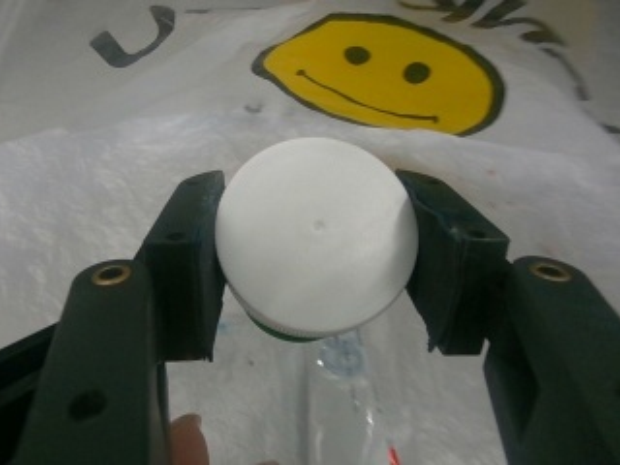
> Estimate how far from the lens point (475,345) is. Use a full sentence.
By my estimate, point (475,345) is 7.1 cm from the camera.
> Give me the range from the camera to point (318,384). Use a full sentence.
The image puts point (318,384) at a depth of 16.4 cm.
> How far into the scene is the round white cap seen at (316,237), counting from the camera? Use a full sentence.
The camera is separated from the round white cap seen at (316,237) by 7.6 cm.
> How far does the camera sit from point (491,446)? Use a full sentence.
The distance from the camera to point (491,446) is 15.8 cm.
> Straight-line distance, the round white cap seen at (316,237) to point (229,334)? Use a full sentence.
A string stretched from the round white cap seen at (316,237) to point (229,334) would measure 11.3 cm.
